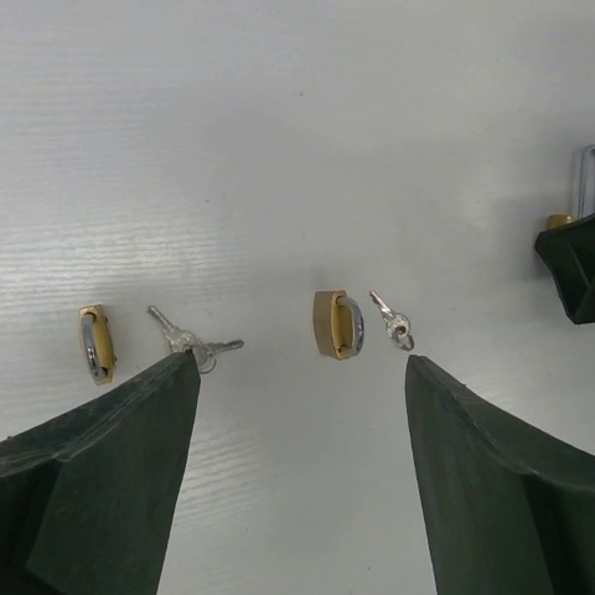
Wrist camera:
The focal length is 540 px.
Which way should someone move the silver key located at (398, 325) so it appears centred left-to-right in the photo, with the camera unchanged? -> left
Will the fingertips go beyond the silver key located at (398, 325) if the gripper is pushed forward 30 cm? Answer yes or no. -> Yes
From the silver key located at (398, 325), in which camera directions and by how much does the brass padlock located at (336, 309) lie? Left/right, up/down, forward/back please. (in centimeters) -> 3.9 to the left, 1.0 up, 3.8 back
